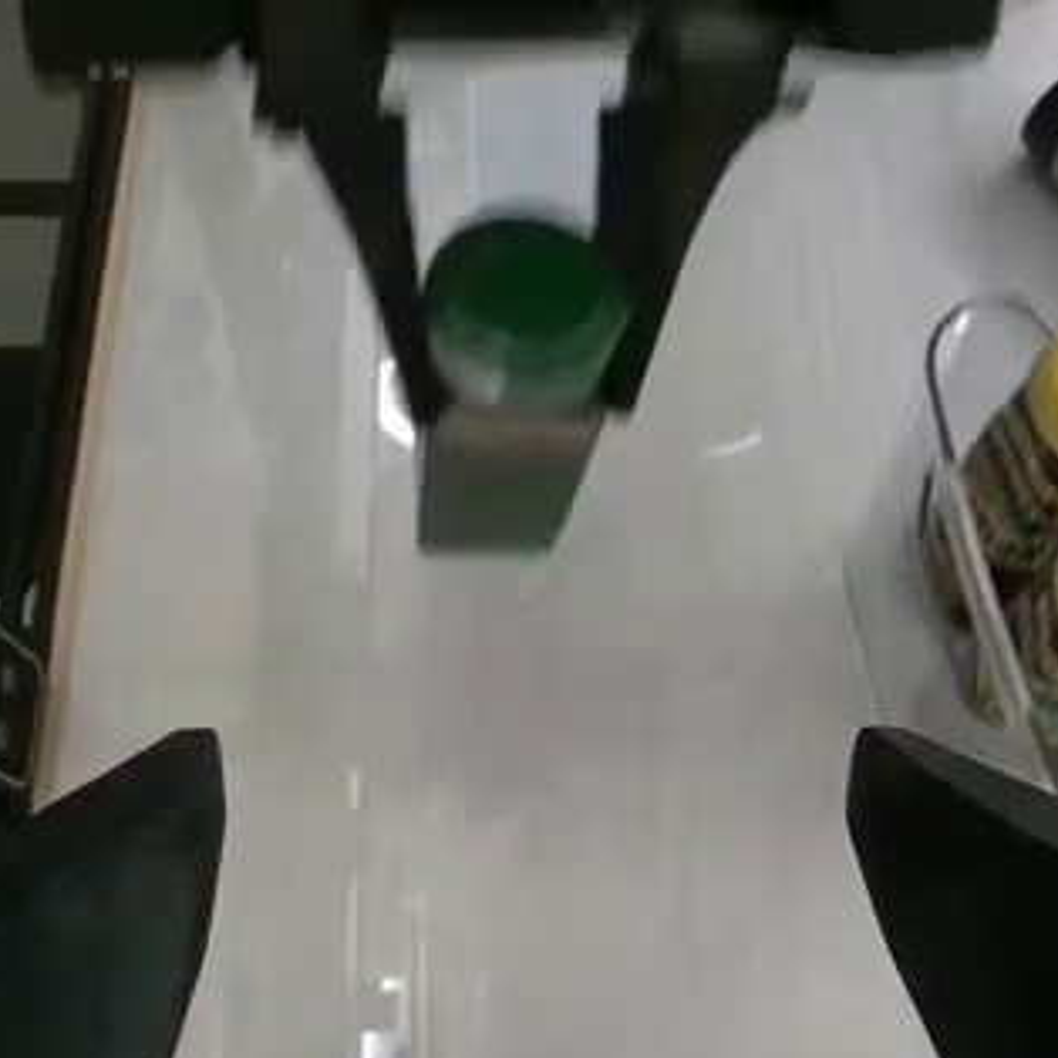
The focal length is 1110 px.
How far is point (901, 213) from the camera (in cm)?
46.1
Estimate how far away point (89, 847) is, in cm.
7.8
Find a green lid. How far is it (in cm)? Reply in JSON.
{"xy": [527, 308], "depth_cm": 23.6}
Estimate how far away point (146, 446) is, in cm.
41.2
